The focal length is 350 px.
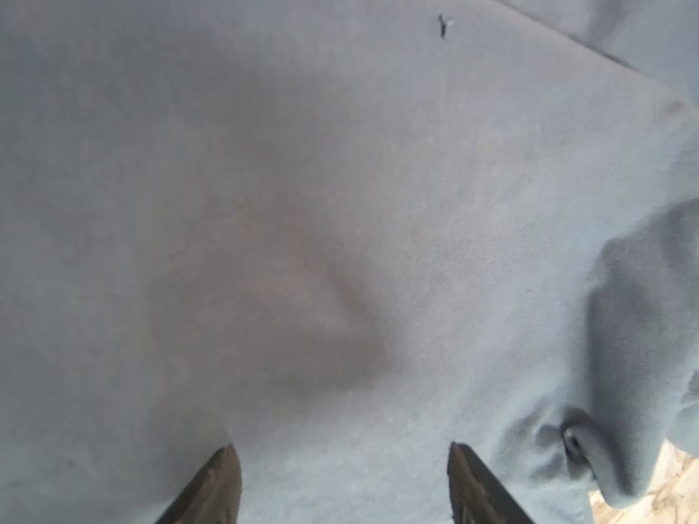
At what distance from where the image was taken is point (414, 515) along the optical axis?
0.401ft

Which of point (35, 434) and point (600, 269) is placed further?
point (600, 269)

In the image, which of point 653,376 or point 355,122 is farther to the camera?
point 653,376

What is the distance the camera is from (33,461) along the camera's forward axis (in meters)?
0.082

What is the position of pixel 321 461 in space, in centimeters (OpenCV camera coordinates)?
(-0.9, 5.9, 10.9)

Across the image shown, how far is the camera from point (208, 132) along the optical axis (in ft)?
0.296

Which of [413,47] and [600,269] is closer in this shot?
[413,47]

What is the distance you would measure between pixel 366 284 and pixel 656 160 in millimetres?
116

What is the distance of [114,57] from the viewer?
82 millimetres

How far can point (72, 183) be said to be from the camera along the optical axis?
81 millimetres

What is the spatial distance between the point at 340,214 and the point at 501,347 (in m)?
0.074

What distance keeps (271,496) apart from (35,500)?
0.192 feet

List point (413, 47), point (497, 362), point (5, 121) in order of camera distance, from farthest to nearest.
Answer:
point (497, 362), point (413, 47), point (5, 121)

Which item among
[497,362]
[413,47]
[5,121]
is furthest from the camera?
[497,362]

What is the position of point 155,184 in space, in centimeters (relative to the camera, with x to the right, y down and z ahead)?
(-4.9, -1.8, 8.7)

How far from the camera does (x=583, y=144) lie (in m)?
0.123

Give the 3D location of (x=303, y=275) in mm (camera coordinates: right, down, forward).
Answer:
(-14, 4, 103)

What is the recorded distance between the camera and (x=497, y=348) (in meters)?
0.126

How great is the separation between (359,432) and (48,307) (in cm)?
9.1

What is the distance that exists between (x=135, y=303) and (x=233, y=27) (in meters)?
0.070

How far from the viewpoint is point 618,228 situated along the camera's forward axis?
133 mm

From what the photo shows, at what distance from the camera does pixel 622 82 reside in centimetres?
12.4

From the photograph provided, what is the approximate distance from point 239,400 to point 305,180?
2.42 inches
